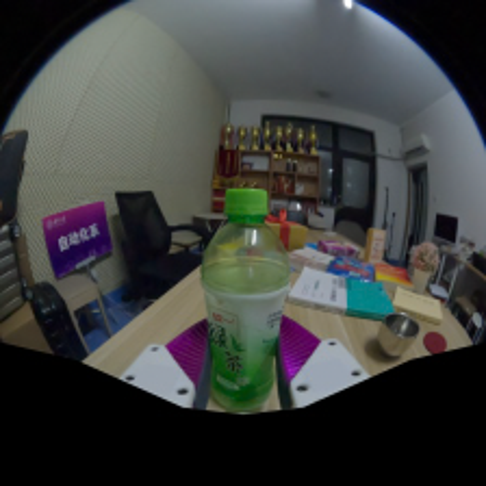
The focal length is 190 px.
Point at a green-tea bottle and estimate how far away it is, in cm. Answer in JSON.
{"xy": [246, 293], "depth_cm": 9.0}
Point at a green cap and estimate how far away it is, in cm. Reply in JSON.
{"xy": [248, 202], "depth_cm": 9.9}
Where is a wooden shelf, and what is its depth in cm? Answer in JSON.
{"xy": [274, 168], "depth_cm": 298.0}
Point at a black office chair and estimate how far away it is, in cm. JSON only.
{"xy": [144, 235], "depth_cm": 121.0}
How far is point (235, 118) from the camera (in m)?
3.025
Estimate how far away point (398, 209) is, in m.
2.737
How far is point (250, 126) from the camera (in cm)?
301.4
